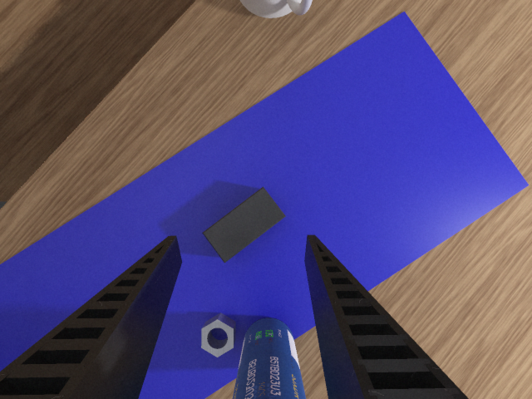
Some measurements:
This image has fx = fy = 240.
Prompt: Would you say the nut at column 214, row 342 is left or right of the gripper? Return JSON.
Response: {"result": "left"}

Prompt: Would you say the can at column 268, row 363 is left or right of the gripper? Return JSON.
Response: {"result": "right"}

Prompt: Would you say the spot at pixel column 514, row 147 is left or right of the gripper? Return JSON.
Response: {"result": "right"}

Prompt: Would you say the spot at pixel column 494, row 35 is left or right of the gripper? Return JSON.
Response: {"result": "right"}

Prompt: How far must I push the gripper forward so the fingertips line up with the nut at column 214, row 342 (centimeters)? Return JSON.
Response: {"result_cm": 5.4}

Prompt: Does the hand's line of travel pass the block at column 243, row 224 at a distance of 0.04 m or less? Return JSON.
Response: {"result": false}

